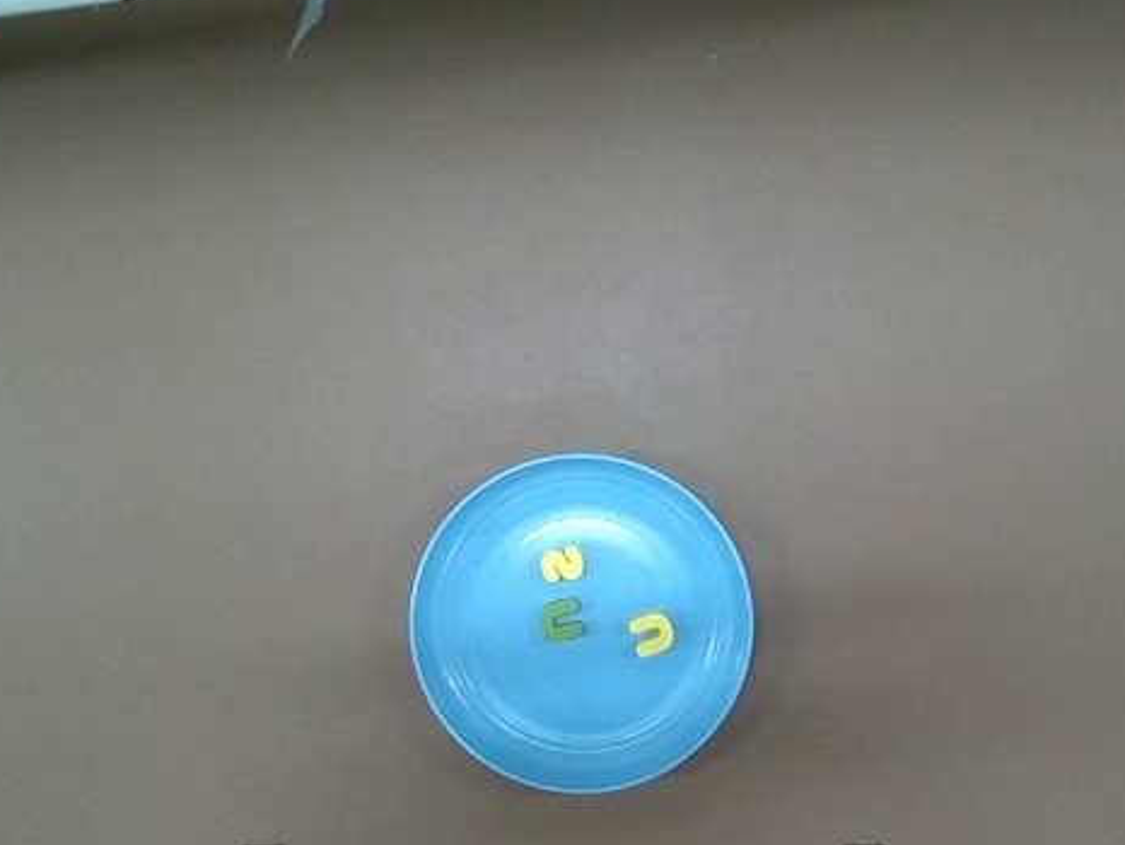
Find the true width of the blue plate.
7.8 in
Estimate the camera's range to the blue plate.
22.0 in
